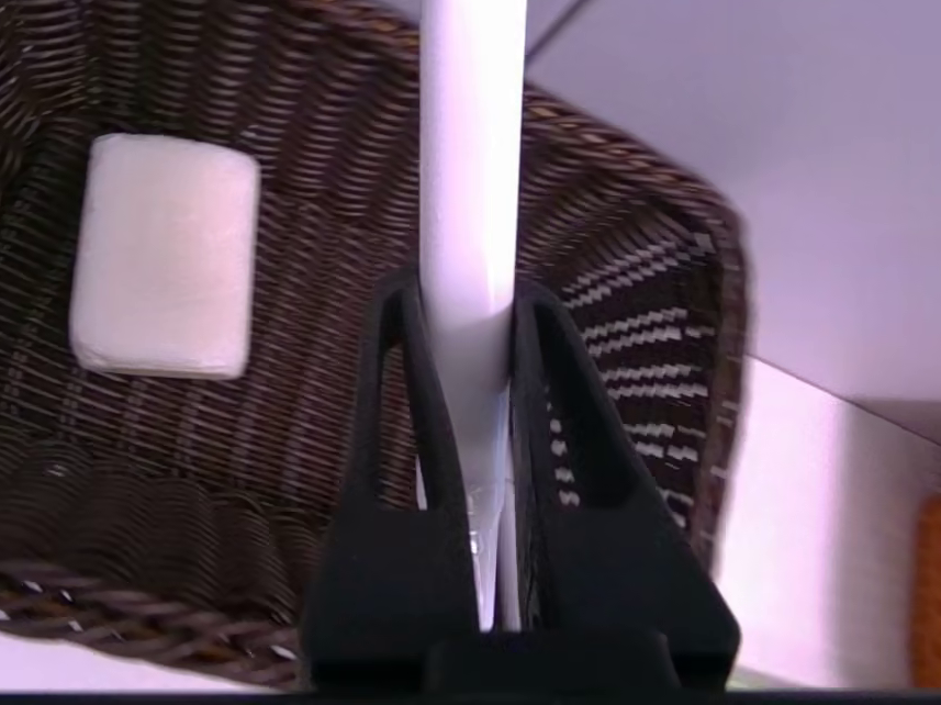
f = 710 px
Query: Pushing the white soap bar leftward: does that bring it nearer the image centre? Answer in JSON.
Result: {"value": "no"}
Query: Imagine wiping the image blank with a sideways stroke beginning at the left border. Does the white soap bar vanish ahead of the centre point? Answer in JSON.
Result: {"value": "yes"}
